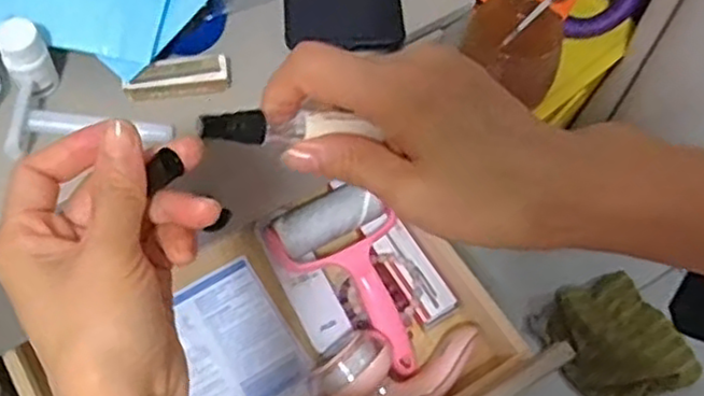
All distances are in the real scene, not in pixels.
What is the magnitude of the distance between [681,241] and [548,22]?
0.456 metres

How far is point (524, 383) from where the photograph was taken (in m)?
0.603

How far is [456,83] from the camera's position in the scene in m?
0.274

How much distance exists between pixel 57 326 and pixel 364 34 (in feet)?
1.003

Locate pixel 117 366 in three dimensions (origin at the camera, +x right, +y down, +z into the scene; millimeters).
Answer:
(-80, 58, 245)

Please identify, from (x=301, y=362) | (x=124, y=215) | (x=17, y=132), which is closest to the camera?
(x=124, y=215)

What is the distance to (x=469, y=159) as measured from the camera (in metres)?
0.265

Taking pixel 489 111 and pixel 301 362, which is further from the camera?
pixel 301 362

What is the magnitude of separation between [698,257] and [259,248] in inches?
18.51

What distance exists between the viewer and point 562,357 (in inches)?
23.82

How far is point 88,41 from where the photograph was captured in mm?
448

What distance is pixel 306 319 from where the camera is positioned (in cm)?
67.1

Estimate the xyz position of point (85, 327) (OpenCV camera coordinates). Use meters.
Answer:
(-0.094, 0.046, 0.252)

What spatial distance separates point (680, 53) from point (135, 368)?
0.704 m

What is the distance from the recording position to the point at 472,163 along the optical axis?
264 millimetres

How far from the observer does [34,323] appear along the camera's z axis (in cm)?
25.7

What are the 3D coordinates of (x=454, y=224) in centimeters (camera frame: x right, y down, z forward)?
(3.7, 1.0, 27.3)

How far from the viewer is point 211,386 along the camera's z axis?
0.649 meters

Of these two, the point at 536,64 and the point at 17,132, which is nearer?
the point at 17,132

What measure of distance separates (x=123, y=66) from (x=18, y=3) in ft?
0.267

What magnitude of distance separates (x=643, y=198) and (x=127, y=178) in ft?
0.617

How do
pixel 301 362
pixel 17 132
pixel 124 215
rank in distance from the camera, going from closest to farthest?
1. pixel 124 215
2. pixel 17 132
3. pixel 301 362
